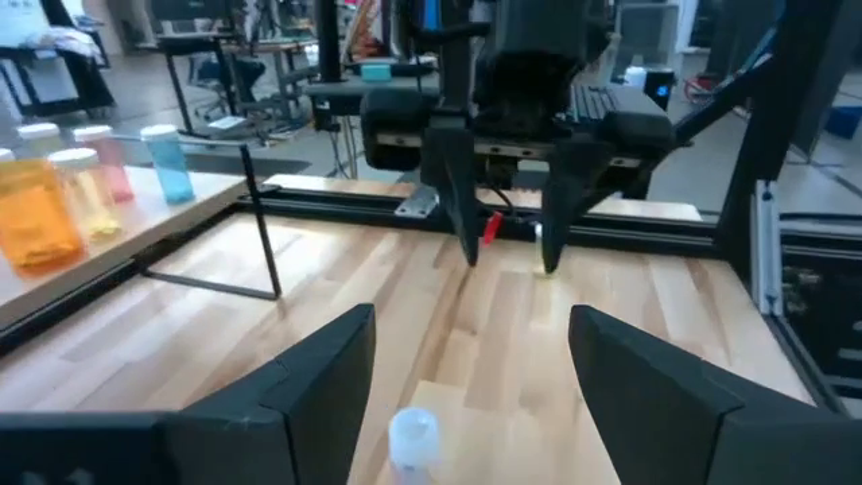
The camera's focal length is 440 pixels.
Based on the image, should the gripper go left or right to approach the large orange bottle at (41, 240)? left
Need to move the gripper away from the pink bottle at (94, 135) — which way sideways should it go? right
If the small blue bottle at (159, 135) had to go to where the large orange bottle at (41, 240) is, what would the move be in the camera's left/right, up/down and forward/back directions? left 1.1 inches; down 3.4 inches; back 2.9 inches
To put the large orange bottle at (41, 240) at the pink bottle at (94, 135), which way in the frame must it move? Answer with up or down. up
